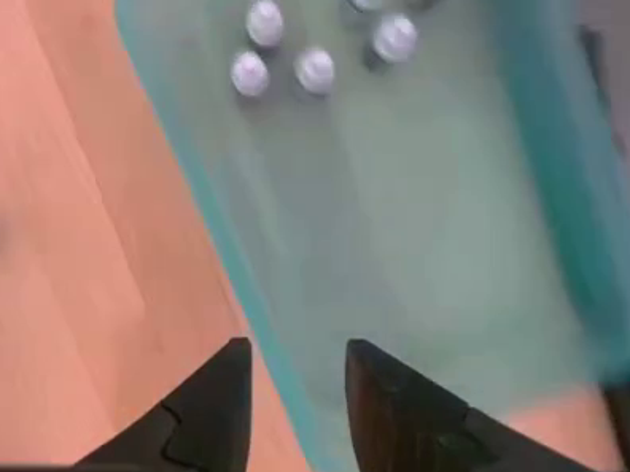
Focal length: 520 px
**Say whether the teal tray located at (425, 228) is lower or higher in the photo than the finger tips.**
higher

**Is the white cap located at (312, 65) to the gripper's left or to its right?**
right

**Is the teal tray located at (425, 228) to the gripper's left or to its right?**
right

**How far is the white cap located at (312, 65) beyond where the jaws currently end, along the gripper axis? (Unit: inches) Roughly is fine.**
7

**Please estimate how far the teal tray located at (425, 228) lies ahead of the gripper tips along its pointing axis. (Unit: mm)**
197

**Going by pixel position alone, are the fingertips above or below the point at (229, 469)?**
above

